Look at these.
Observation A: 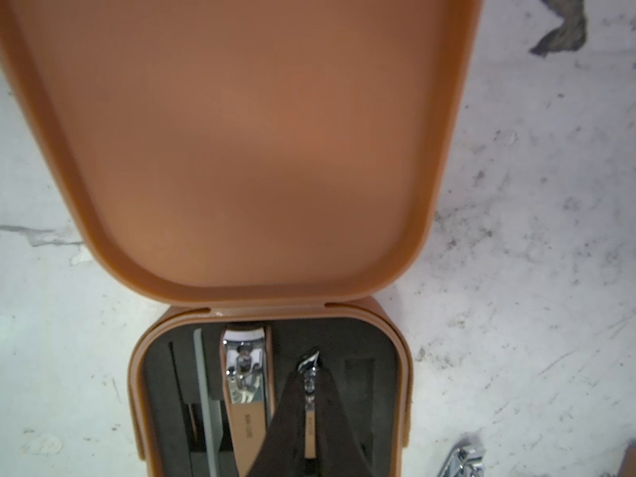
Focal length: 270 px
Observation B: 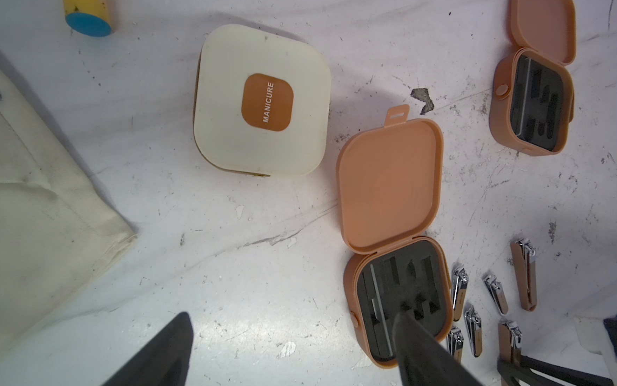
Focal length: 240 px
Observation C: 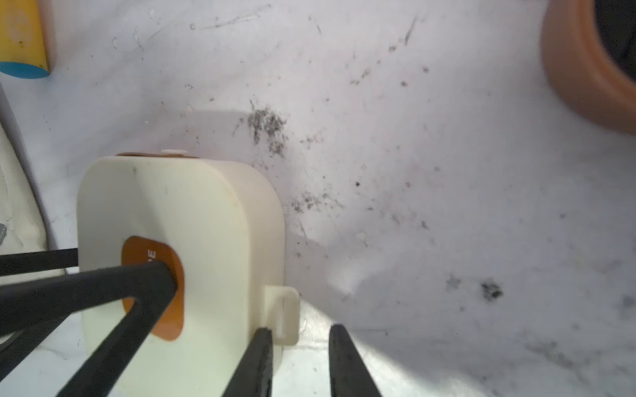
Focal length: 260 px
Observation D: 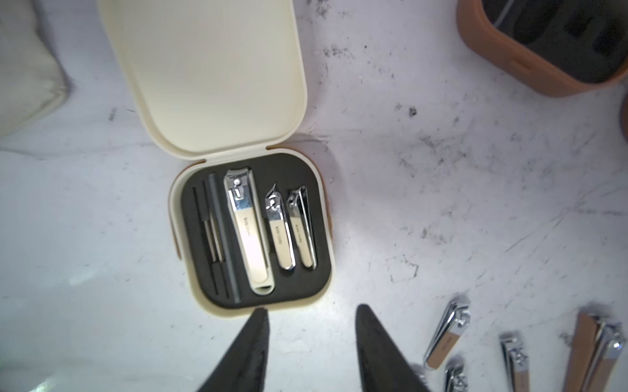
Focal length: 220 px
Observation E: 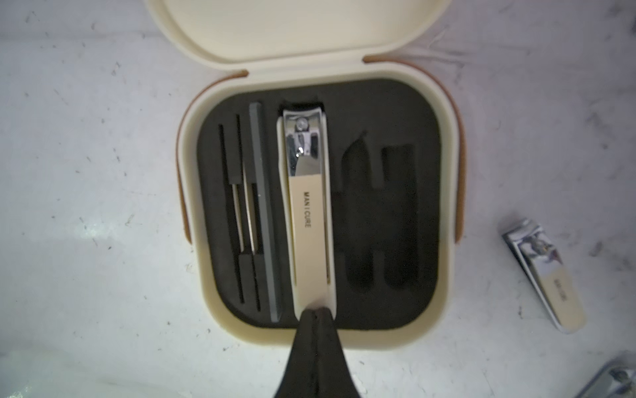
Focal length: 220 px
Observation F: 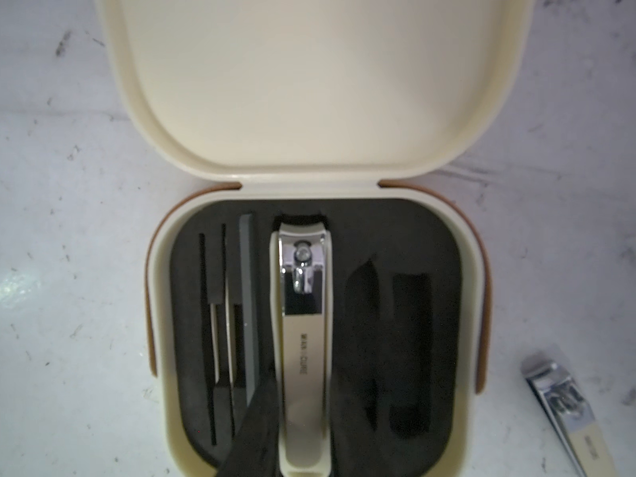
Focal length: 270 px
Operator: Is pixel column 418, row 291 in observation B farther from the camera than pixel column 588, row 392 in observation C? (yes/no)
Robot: yes
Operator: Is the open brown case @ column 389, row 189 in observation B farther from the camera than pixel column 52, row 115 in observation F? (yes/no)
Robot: yes
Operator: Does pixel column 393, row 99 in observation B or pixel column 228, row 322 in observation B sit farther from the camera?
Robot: pixel column 393, row 99 in observation B
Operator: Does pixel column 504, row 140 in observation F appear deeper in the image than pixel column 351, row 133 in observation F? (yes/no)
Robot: yes
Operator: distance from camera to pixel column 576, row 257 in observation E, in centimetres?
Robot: around 10.0 centimetres
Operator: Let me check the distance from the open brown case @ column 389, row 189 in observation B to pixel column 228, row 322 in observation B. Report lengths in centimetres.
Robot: around 18.4 centimetres
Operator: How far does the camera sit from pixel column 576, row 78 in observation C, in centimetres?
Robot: around 7.4 centimetres
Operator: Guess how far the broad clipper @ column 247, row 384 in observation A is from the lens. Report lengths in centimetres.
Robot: around 10.1 centimetres
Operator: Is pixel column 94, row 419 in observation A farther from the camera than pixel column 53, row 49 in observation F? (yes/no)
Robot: yes
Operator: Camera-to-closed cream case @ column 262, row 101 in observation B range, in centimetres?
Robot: around 18.8 centimetres
